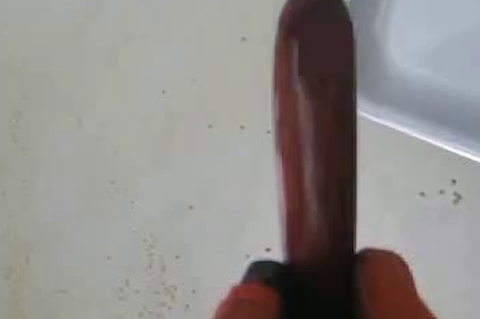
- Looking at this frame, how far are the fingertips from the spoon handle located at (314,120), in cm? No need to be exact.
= 4
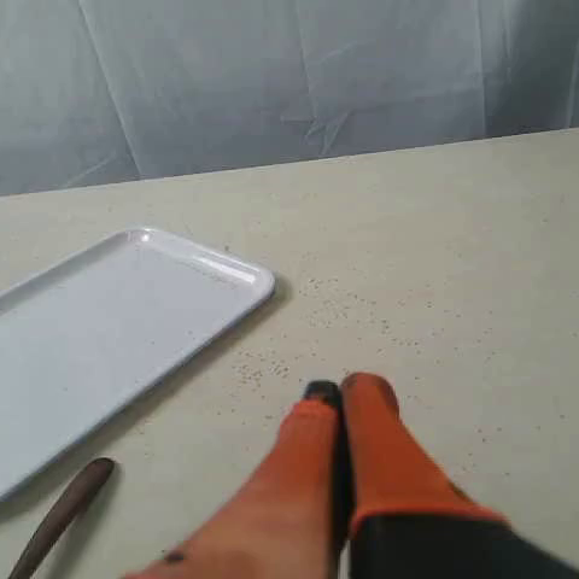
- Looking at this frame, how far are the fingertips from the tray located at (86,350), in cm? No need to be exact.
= 36
